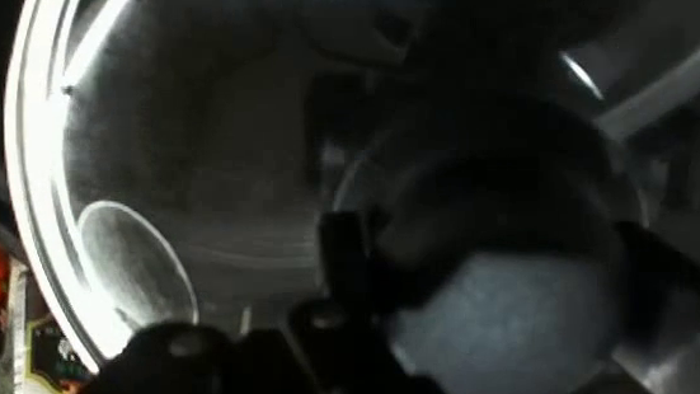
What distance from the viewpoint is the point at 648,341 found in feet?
0.485

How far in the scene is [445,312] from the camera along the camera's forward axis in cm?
14.8

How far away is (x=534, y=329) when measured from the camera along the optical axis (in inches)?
5.86

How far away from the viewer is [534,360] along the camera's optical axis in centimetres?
15.0

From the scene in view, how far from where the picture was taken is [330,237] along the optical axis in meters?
0.157

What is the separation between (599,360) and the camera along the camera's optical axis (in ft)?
0.505

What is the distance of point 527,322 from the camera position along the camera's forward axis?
0.148m

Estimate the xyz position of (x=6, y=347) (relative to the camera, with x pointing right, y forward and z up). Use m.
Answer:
(-0.223, 0.598, -0.098)

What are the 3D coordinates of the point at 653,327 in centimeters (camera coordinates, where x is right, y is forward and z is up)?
(4.7, 14.7, -2.0)

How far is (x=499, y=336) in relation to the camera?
0.149 metres

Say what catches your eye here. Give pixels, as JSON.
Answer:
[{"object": "glass lid", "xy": [493, 17]}]
